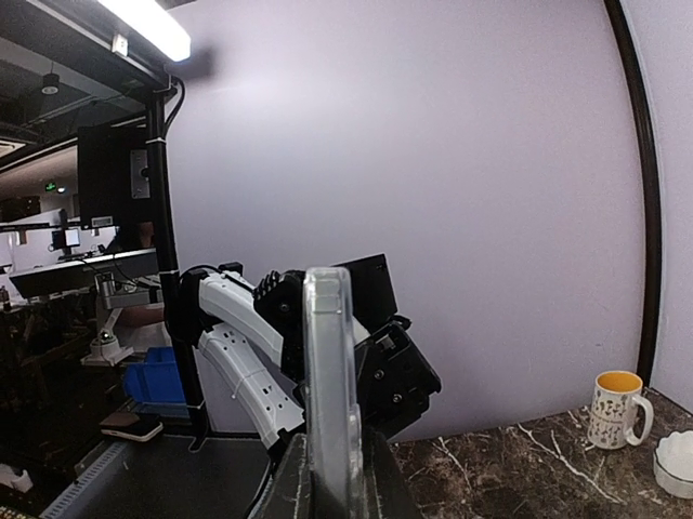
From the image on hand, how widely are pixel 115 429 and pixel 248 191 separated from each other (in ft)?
1.970

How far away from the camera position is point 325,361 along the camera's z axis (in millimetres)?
78

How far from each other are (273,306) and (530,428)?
611 mm

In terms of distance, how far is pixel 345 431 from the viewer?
0.075 meters

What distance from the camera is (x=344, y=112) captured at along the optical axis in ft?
2.041

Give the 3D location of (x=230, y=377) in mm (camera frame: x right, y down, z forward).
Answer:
(-149, 165, 490)

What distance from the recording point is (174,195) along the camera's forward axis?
2.142ft

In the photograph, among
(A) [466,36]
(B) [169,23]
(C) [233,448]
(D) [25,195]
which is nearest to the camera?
(B) [169,23]

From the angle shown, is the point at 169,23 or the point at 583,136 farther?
the point at 583,136

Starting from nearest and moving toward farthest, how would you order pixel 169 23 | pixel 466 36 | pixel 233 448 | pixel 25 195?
pixel 169 23
pixel 466 36
pixel 233 448
pixel 25 195

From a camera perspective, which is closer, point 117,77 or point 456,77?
point 117,77

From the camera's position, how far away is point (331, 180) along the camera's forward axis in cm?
63.8

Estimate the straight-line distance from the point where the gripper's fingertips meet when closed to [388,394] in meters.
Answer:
0.153

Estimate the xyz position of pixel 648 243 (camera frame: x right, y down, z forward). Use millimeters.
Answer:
(689, -37, 619)

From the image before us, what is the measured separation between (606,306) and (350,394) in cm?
81.3

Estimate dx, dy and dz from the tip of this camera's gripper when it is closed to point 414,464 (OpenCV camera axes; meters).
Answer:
(0.133, 0.298, 0.469)

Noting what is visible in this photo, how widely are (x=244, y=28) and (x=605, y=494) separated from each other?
1009 millimetres

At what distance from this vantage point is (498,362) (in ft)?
2.187

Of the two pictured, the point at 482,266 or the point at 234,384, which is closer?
the point at 234,384

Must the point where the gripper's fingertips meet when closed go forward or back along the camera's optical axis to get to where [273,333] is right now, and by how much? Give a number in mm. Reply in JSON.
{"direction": "forward", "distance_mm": 316}

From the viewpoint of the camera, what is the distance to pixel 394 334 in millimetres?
262

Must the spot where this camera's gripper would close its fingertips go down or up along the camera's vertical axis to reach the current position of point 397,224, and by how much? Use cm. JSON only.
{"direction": "up", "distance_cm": 11.5}

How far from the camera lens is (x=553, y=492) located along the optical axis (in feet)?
1.356

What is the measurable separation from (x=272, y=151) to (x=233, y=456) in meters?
0.575

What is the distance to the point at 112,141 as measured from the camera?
685mm

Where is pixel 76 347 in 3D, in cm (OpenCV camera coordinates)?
(-276.6, 92.8, 321.2)

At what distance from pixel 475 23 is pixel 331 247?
0.525 meters
